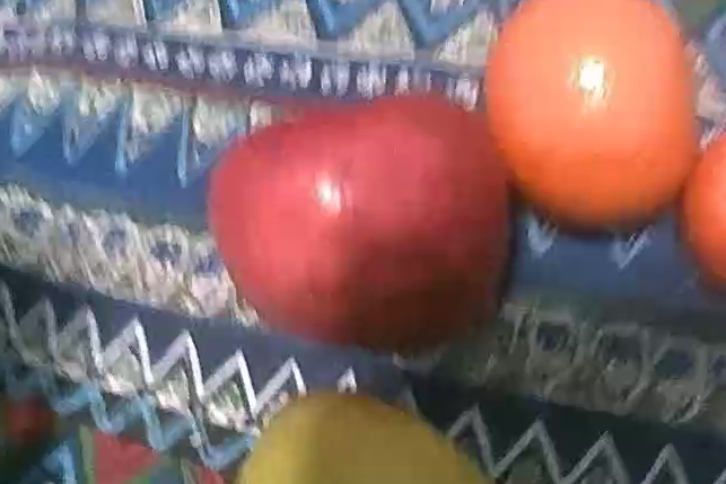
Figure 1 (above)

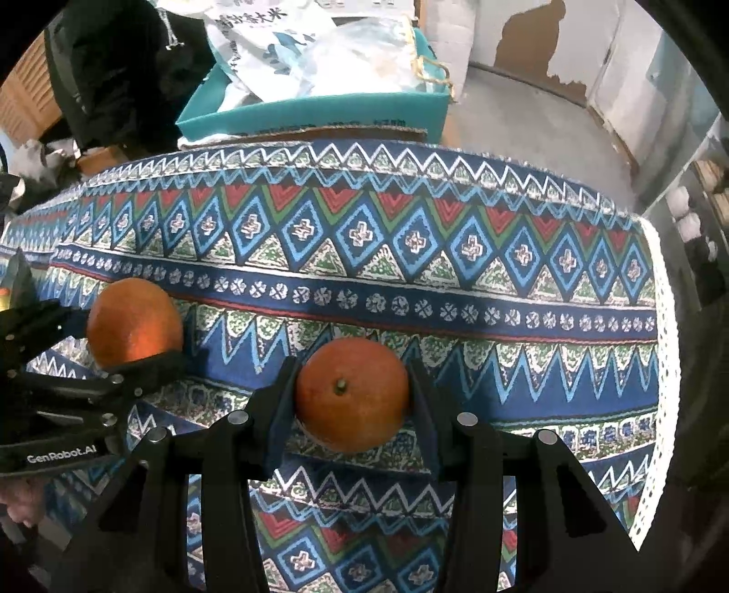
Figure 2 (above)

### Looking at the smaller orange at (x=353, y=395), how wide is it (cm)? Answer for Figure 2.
4.3 cm

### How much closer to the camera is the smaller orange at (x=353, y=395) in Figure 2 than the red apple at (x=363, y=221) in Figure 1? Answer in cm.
5.1 cm

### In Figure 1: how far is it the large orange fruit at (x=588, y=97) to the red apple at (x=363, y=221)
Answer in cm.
6.2 cm

